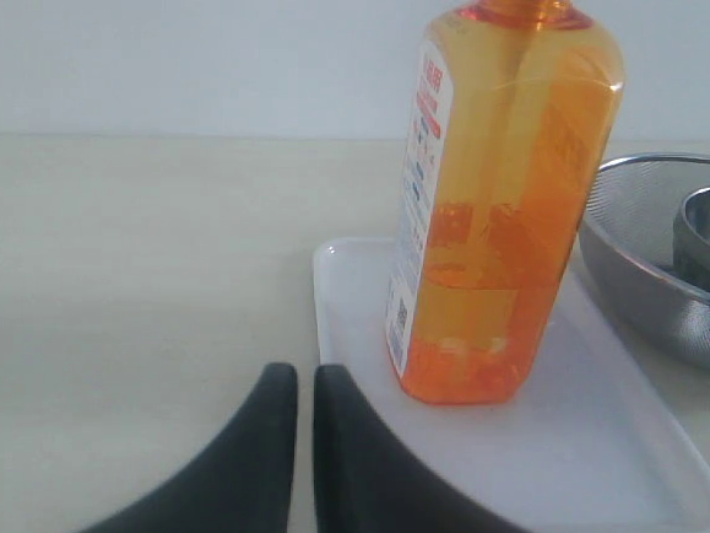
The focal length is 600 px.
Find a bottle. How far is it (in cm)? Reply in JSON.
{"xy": [520, 89], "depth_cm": 24.9}
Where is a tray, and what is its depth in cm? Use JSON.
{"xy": [585, 461], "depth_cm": 32.8}
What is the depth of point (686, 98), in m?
0.66
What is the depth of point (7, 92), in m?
0.63
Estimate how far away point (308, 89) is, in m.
0.64
